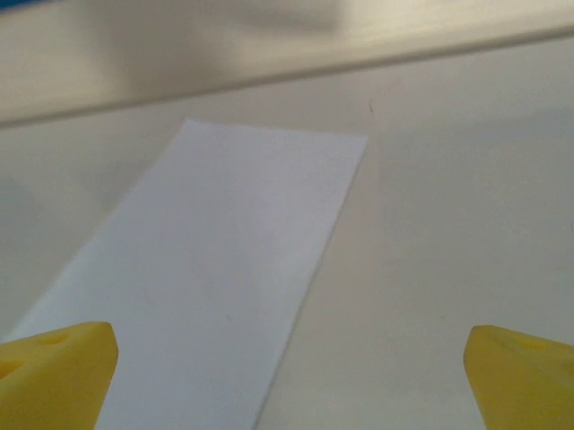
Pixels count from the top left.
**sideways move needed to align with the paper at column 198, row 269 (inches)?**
2.7 left

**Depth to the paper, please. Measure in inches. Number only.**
10.6

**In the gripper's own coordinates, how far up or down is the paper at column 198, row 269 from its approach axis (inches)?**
3.3 down

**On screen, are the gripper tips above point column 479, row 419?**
yes

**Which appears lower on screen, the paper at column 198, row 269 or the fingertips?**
the fingertips

